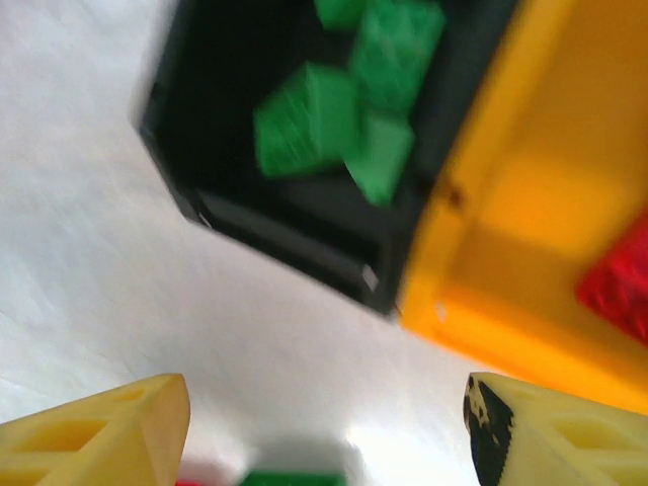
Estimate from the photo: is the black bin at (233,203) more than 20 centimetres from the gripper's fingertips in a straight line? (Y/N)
N
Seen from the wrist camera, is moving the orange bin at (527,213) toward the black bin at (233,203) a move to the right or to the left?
left
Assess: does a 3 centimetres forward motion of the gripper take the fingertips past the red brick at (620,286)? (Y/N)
N
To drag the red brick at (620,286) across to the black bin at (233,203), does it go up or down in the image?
up
